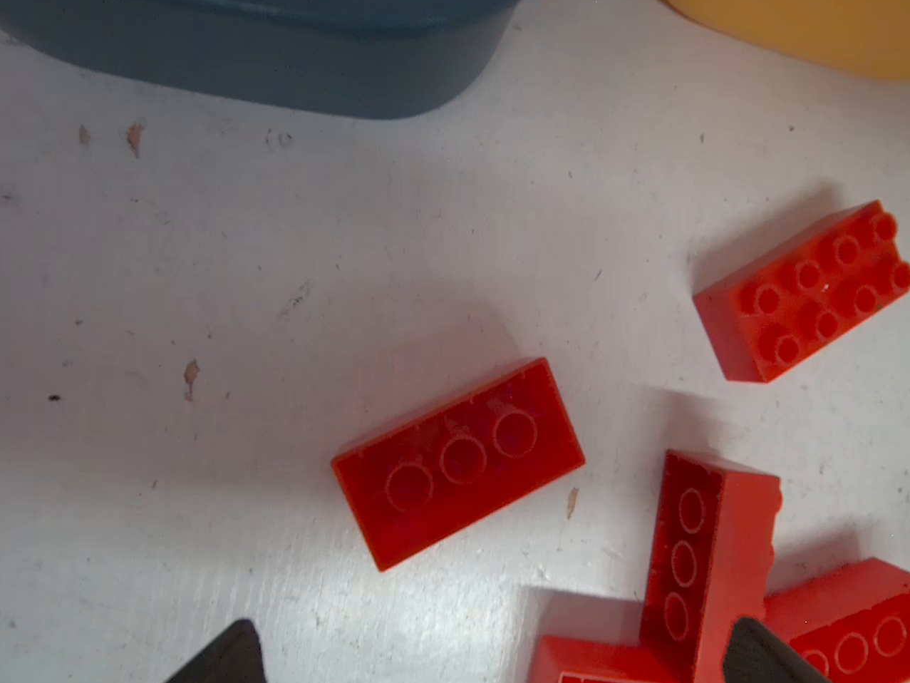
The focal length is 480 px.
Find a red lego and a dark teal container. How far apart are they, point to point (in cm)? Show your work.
Red lego: pixel (819, 285), depth ≈ 15.0 cm
Dark teal container: pixel (344, 36), depth ≈ 8.3 cm
Offset across the image ≈ 13.1 cm
Depth offset = 15.0 - 8.3 = 6.7 cm
Distance = sqrt(offset across the image^2 + depth offset^2) = sqrt(13.1^2 + 6.7^2) = 14.7 cm
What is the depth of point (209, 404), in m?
0.14
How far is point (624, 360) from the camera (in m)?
0.16
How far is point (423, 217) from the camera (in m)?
0.15
